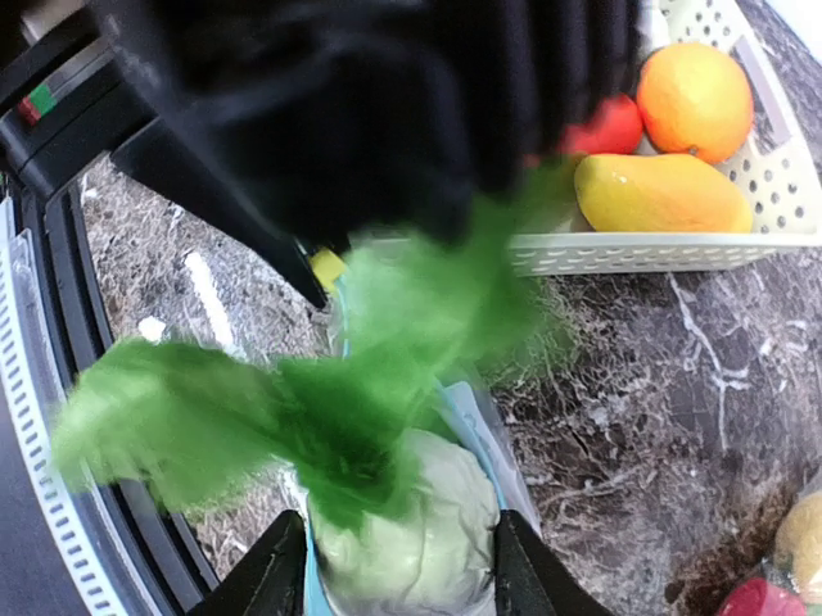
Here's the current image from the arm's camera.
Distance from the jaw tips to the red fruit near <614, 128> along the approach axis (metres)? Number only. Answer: 0.176
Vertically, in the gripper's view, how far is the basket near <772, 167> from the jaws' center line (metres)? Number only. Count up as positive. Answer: 0.083
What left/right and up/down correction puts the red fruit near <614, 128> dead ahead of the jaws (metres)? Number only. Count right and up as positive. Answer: (0.121, 0.087)
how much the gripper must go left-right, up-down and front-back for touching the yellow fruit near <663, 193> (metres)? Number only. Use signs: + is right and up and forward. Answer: (0.131, 0.059, 0.132)
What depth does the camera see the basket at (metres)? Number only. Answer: 0.186
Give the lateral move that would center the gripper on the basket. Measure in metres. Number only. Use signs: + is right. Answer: 0.220
